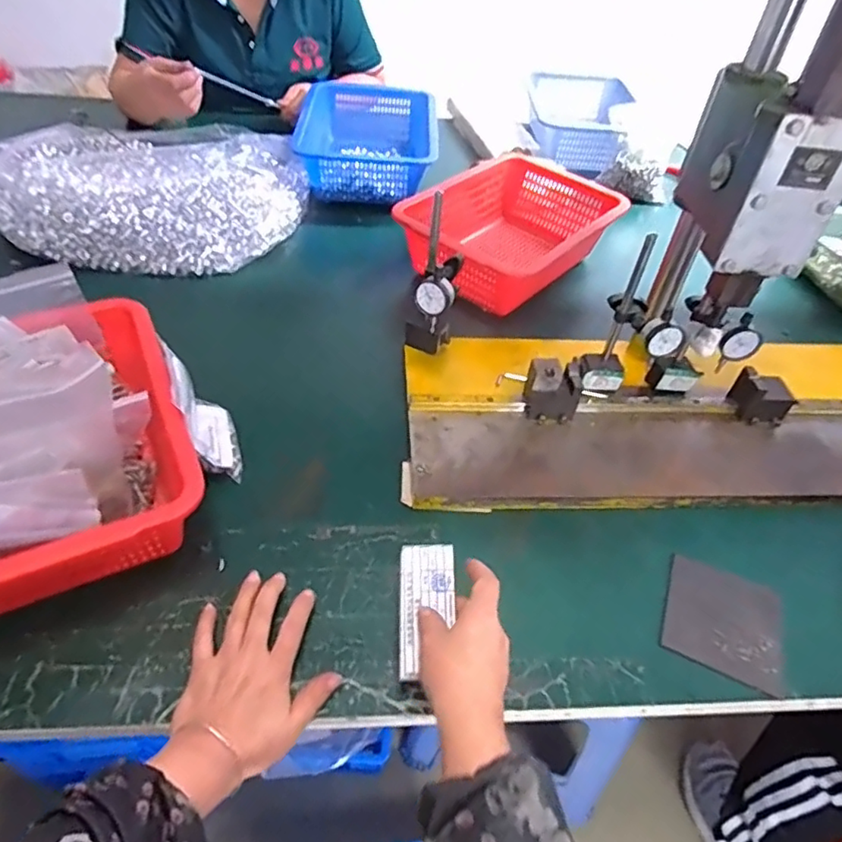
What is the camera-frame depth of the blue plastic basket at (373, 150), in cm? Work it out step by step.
Edge pixels: (290, 146), (438, 146)
True size across the view ≈ 26.7 cm
Apparent size = 438 - 290 = 148 px
Focal length ≈ 590 px
Distance from the camera = focal length × true size / apparent size = 590 × 26.7 / 148 = 106.4 cm
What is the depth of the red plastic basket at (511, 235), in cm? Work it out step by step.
Edge pixels: (415, 272), (595, 182)
True size across the view ≈ 30.0 cm
Apparent size = √((595 - 415)² + (272 - 182)²) = 201 px
Distance from the camera = focal length × true size / apparent size = 590 × 30.0 / 201 = 88.1 cm
